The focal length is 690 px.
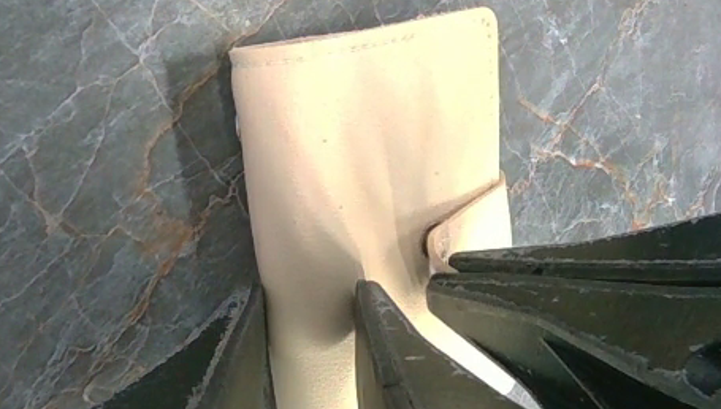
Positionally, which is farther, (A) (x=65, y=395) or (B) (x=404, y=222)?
(B) (x=404, y=222)

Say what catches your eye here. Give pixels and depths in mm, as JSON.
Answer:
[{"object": "card holder", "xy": [368, 132], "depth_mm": 144}]

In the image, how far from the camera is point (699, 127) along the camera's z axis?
31.0 centimetres

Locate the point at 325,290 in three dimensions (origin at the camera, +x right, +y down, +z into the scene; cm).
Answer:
(-0.8, 1.8, 14.5)

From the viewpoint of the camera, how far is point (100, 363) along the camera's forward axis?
128 mm

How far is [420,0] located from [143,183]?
0.09 metres

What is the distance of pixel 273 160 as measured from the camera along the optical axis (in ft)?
0.44

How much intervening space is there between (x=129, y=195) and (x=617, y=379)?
0.305ft

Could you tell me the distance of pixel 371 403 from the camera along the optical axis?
0.11m

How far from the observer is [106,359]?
12.9cm

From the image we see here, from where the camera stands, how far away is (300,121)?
0.13 m

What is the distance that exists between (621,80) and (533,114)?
0.06 m

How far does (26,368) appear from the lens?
0.388 ft

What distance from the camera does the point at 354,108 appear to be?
14.1 centimetres

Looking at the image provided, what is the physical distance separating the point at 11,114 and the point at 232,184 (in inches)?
1.84

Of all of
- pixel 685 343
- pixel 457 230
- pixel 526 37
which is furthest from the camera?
pixel 526 37

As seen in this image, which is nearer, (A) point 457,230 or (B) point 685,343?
(B) point 685,343

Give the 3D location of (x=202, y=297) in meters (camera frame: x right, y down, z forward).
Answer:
(-0.034, 0.020, 0.142)
